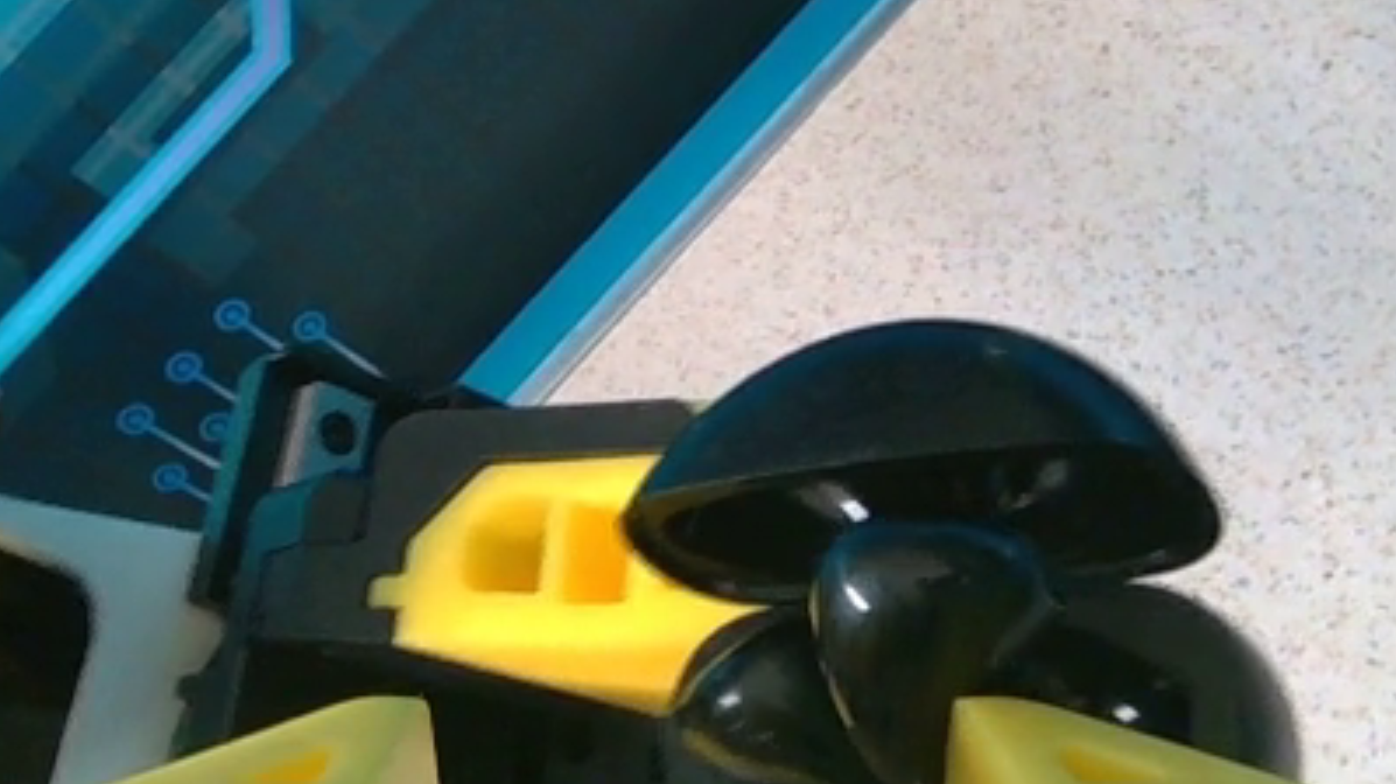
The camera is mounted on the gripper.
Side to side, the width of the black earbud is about 1.3cm.
